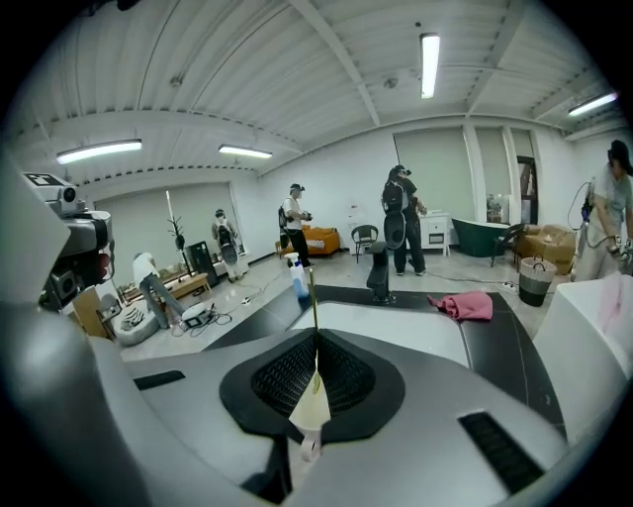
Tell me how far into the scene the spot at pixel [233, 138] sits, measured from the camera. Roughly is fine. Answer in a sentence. The camera is separated from the spot at pixel [233, 138] by 7 feet.
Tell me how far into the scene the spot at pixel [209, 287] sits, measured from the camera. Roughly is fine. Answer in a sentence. The camera is separated from the spot at pixel [209, 287] by 8 feet.
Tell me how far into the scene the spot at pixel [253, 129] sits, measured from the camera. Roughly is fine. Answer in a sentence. The camera is separated from the spot at pixel [253, 129] by 7 feet.
